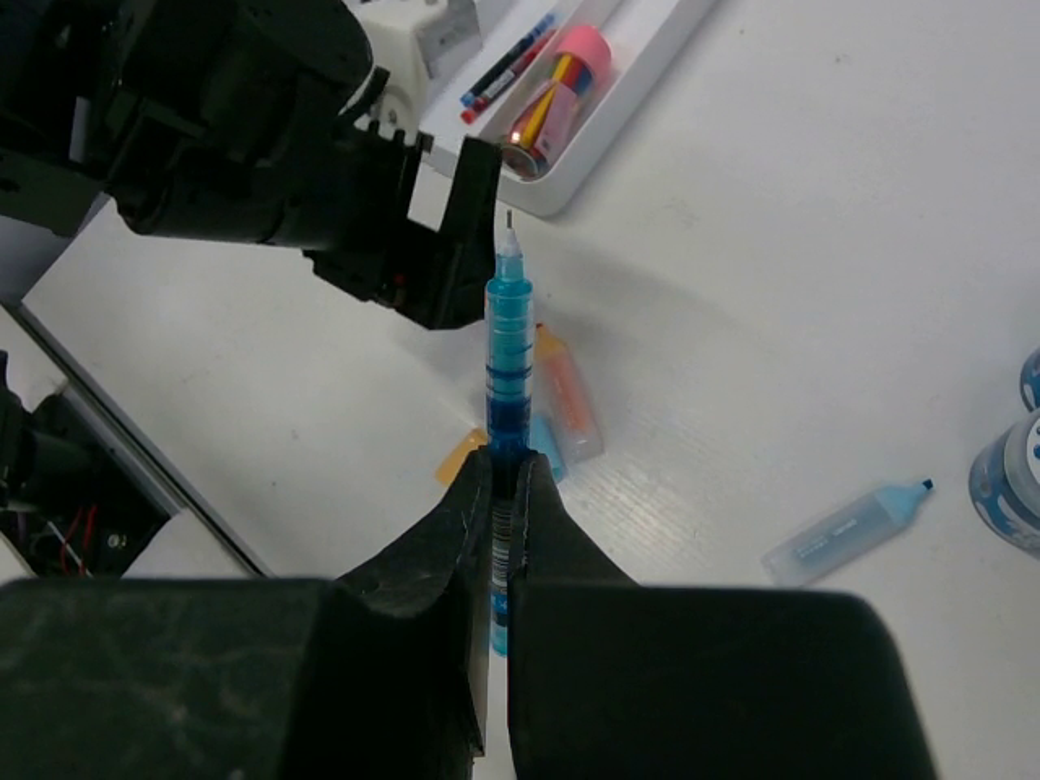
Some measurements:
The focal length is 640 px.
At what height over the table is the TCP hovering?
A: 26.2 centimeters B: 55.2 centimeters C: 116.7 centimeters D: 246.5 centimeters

A

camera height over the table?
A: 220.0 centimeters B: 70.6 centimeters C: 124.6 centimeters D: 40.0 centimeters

D

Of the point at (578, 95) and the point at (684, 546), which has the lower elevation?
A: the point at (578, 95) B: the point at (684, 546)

B

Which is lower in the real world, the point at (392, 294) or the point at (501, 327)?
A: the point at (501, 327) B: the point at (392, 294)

B

